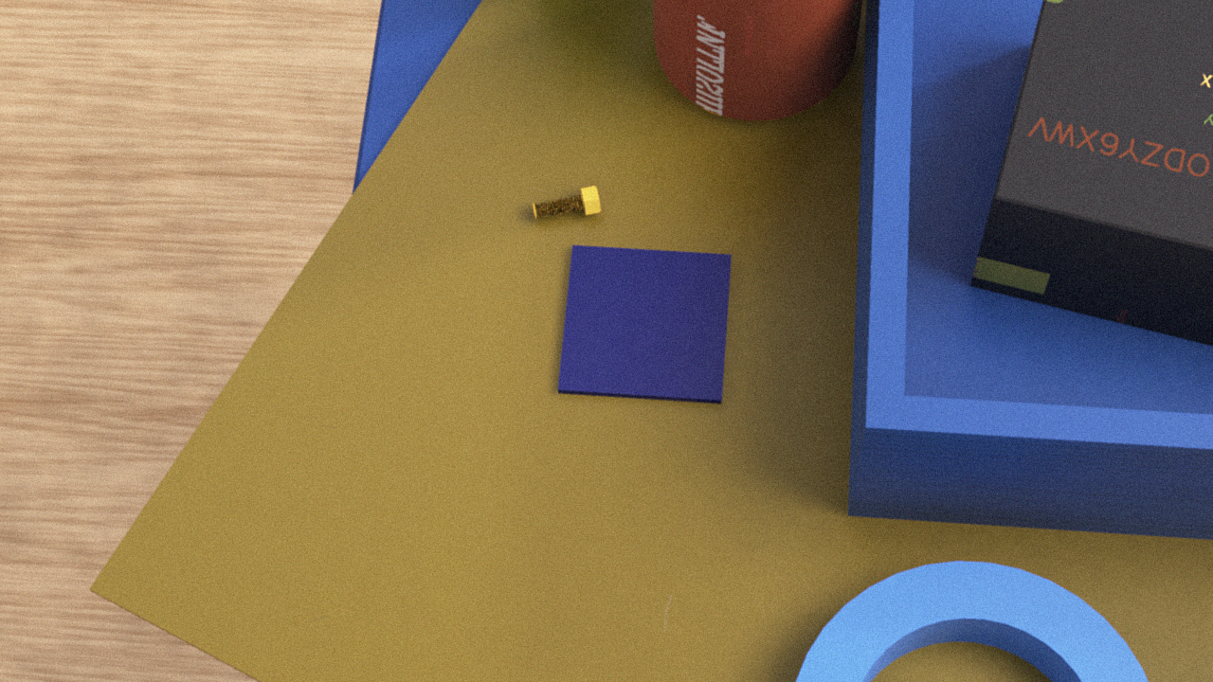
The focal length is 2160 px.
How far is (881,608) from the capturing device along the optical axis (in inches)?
26.59

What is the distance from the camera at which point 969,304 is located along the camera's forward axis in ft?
2.44

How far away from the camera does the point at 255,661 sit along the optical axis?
0.70 meters

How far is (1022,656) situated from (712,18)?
0.764 ft

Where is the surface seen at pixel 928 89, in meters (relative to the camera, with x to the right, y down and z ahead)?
(0.116, -0.091, 0.780)

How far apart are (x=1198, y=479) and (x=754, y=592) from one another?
14.5 cm

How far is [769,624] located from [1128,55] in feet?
0.72

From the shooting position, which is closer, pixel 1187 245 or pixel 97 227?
pixel 1187 245

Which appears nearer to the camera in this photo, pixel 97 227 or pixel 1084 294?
pixel 1084 294

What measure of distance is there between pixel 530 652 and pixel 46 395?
799 millimetres

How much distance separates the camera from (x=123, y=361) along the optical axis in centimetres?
142.5

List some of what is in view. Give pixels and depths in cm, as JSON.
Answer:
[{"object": "tile", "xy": [645, 324], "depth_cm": 74.3}]

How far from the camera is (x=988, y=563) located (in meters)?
0.68

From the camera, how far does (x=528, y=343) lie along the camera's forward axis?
745mm

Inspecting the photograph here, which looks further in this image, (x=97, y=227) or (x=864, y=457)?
(x=97, y=227)

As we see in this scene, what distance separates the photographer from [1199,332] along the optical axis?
2.383 ft

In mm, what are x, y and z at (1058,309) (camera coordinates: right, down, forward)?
(155, -11, 741)

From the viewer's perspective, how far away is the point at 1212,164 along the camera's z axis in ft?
2.27
